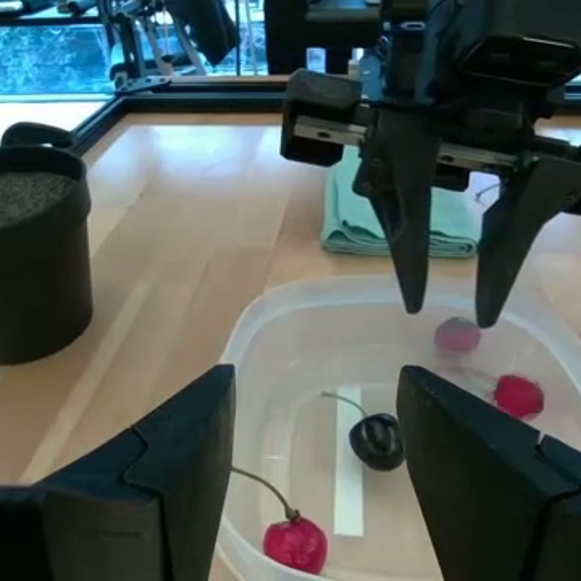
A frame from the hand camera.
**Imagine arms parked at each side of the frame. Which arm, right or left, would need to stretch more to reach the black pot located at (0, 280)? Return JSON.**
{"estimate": "right"}

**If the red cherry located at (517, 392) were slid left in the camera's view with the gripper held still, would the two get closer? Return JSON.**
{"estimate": "yes"}

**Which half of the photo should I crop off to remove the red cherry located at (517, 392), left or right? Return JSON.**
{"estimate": "right"}

